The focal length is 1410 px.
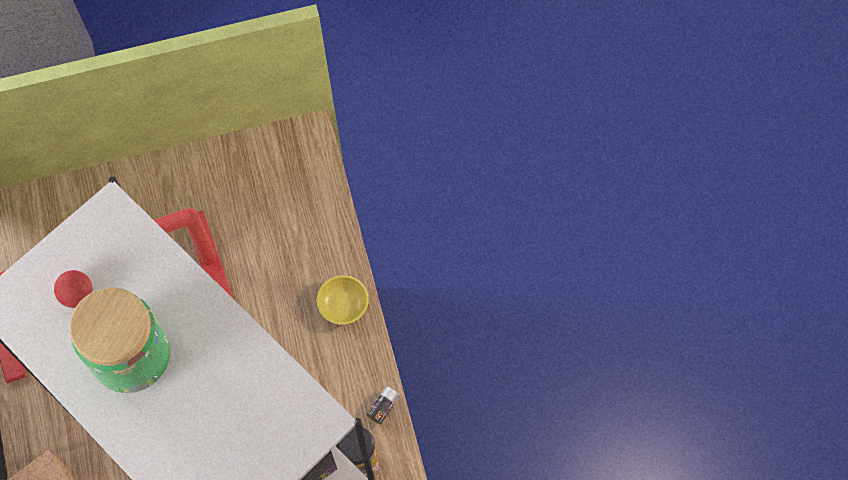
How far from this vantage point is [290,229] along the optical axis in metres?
2.178

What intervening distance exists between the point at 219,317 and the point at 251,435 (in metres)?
0.133

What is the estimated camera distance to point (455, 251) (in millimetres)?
3109

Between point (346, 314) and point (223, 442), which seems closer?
point (223, 442)

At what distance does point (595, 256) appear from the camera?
10.166 feet

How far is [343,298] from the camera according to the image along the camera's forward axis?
2.130m

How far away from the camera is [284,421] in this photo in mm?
1448

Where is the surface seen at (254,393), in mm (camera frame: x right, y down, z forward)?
(-175, 158, 1459)

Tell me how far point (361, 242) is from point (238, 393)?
731mm

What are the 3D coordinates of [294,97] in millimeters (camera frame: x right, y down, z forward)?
(-201, -221, 2191)

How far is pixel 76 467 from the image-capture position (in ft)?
6.711

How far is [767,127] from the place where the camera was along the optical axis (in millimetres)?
3207

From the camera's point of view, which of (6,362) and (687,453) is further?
(687,453)

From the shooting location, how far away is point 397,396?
2.057 meters

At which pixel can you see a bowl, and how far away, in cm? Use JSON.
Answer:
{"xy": [342, 299], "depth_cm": 213.0}

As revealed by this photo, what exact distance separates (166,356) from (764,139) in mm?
2056

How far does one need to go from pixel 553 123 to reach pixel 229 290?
1.284 metres

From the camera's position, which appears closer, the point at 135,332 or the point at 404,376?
the point at 135,332

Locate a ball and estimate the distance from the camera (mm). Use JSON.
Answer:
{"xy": [72, 288], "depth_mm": 1464}
